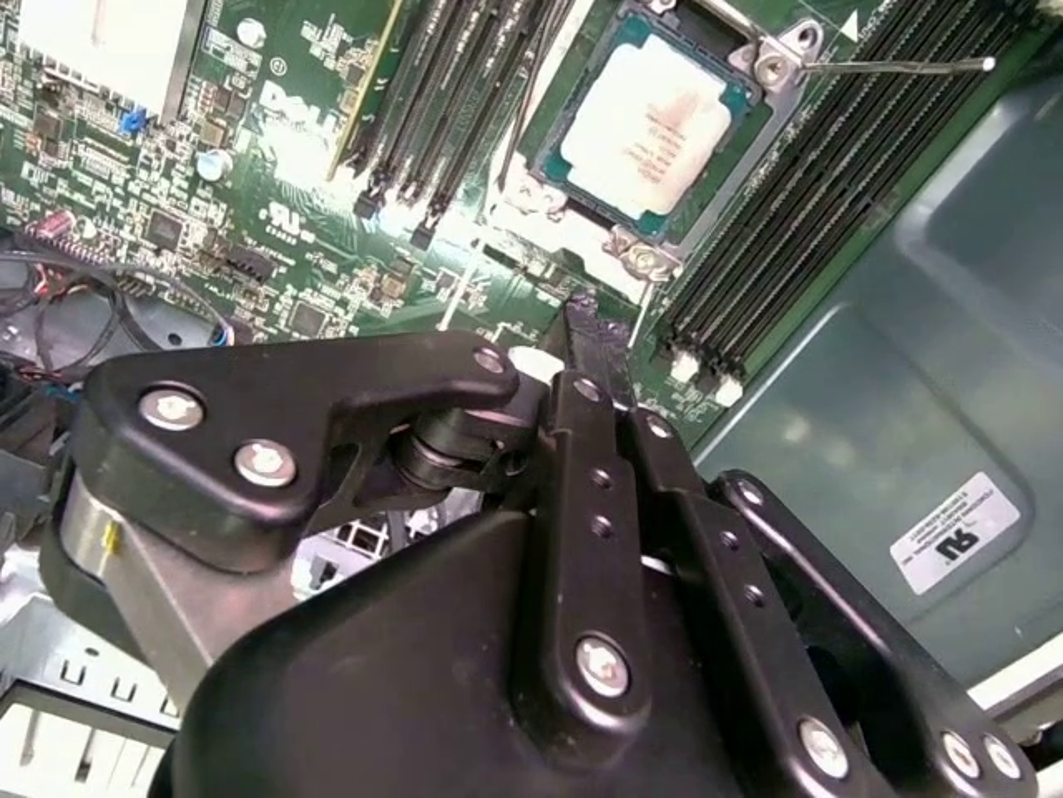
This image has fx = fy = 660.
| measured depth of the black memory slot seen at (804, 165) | 214 mm |
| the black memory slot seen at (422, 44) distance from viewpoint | 197 mm |
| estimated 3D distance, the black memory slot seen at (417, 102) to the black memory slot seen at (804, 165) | 127 mm |
